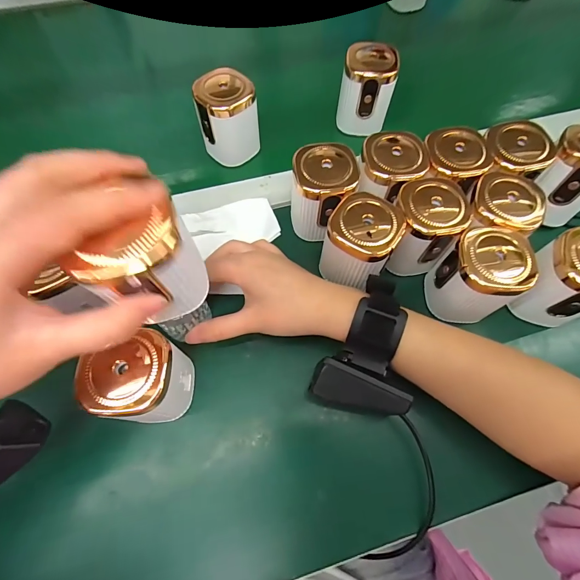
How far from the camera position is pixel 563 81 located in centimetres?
87.9

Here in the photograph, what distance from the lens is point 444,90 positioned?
3.653ft

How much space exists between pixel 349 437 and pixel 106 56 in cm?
77.7

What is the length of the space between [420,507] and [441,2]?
1299 millimetres

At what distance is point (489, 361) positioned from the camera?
0.754ft

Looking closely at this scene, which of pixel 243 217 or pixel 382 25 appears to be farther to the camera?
pixel 382 25

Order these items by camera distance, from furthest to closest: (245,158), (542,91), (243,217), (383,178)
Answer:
(542,91) > (245,158) > (243,217) > (383,178)

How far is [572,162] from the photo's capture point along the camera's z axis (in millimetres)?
285

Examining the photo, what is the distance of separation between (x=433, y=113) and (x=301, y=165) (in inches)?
45.63

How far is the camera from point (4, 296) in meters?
0.131

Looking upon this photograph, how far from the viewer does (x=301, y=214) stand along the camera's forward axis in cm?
32.4

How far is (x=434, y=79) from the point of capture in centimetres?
112.2

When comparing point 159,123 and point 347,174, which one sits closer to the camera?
point 347,174

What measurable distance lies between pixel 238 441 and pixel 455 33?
128.0 centimetres

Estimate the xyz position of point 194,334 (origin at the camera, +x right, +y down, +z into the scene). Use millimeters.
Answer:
(-74, 35, 259)

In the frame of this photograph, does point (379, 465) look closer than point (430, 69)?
Yes

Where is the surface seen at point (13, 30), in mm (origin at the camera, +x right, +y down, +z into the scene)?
(-449, -422, 545)

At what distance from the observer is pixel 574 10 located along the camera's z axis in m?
0.806

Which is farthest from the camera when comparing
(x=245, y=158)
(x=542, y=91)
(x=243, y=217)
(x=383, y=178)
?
(x=542, y=91)

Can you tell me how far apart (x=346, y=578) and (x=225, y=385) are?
232mm

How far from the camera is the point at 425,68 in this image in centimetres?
112.0

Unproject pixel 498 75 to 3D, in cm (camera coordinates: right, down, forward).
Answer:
(60.6, -62.4, 97.7)

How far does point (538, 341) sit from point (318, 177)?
23.8 cm
